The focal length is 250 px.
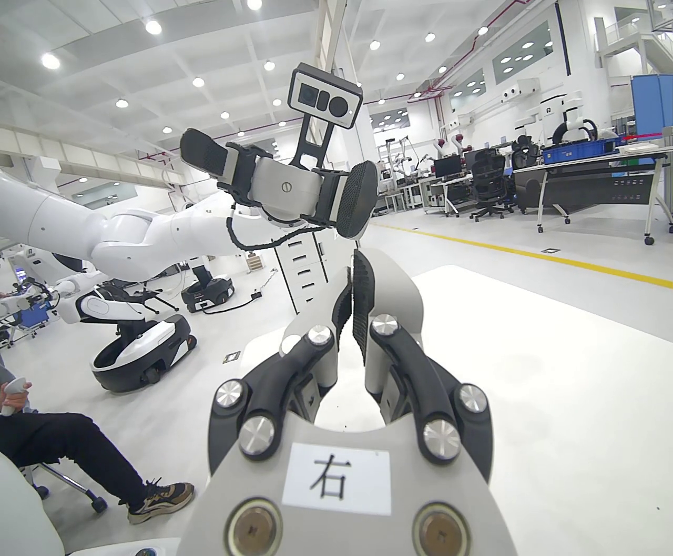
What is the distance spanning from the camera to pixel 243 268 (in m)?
4.669

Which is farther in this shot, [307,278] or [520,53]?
[520,53]

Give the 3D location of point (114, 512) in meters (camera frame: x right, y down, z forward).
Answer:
(-0.997, 1.082, 0.951)

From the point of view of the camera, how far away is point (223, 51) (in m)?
3.826

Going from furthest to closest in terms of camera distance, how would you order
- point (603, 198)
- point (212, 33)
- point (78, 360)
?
point (212, 33) > point (78, 360) > point (603, 198)

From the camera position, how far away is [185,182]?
232.36 inches

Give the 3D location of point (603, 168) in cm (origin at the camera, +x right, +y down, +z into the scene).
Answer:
(252.0, -94.2, 223.2)

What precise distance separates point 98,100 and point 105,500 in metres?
5.593

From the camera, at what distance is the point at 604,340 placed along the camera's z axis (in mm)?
310

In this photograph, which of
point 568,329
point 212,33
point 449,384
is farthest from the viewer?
point 212,33

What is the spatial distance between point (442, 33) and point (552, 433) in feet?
22.895

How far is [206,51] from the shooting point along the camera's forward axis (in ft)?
12.180

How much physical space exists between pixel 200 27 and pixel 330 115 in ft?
15.397

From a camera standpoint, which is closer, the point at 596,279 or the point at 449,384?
the point at 449,384

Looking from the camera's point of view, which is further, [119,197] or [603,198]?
[119,197]

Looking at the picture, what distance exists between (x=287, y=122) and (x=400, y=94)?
2.990 metres

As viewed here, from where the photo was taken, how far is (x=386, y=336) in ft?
0.284

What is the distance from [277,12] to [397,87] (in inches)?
154.39

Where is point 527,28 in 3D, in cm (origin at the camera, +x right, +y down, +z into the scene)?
(366.2, -466.0, 445.0)

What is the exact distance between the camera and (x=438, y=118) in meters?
6.480

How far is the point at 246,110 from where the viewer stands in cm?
565.0

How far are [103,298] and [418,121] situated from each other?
7304 millimetres

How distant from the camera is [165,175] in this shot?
19.248 feet
